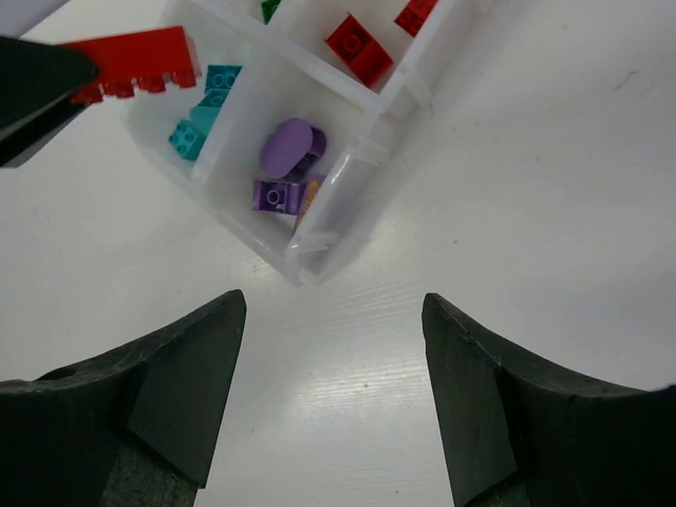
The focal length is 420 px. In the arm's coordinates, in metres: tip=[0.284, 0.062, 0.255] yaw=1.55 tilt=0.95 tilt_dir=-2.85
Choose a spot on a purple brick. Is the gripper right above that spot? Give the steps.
Purple brick: at (273, 195)
Spot straight below the gripper: (449, 276)
Offset right in the picture ≈ -0.168 m
Offset up in the picture ≈ 0.078 m
Picture right, in the arm's axes = (cos(yaw), sin(yaw)) = (cos(1.55), sin(1.55)) = (0.021, 1.000)
Picture up, in the arm's axes = (-sin(yaw), cos(yaw)) = (-1.000, 0.021)
Move = offset right · picture right + offset up · picture up = -0.168 · (0.021, 1.000) + 0.078 · (-1.000, 0.021) = (-0.082, -0.166) m
New position = tip + move = (0.284, 0.062) + (-0.082, -0.166) = (0.202, -0.104) m
Length of the move = √((-0.082)² + (-0.166)²) = 0.185 m
Lined up (within 0.02 m)? 0.185 ≥ 0.02, so no
